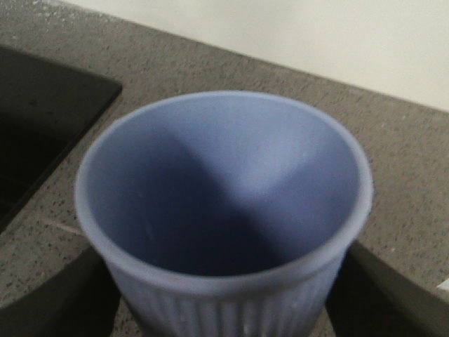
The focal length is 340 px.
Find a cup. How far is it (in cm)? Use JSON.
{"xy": [223, 201], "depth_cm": 15.0}
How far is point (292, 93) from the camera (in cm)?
34.1
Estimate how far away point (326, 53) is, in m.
0.340
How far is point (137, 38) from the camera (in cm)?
35.7
